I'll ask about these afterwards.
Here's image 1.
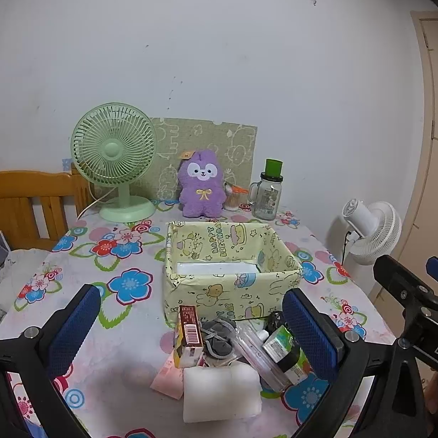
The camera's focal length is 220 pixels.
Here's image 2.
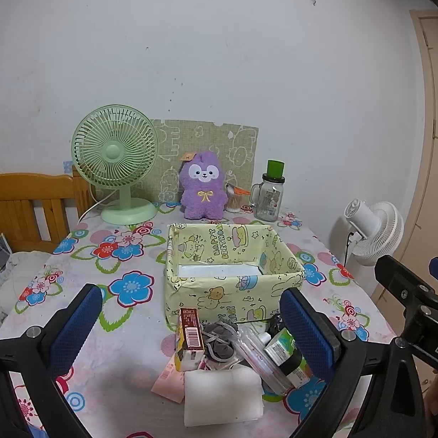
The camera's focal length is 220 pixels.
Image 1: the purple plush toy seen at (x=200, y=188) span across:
13 cm
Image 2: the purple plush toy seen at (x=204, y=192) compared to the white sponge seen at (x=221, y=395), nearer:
the white sponge
